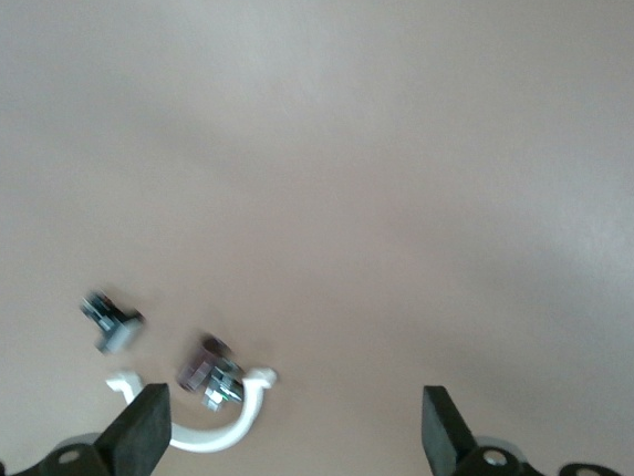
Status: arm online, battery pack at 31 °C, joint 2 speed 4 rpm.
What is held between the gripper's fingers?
Nothing

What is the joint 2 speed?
4 rpm

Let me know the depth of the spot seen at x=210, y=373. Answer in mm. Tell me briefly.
Roughly 476 millimetres from the viewpoint.

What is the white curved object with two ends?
Handle

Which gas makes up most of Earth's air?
Nitrogen gas

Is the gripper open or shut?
Open

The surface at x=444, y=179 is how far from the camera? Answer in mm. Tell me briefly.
402 millimetres.

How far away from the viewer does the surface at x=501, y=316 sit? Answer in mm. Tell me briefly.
Roughly 420 millimetres.

